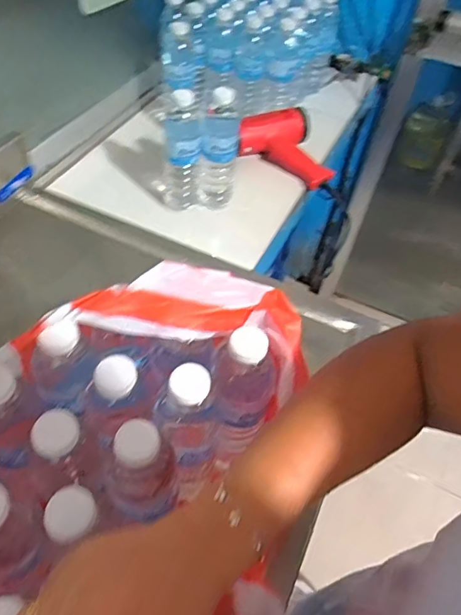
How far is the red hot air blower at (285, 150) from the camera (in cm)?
92.1
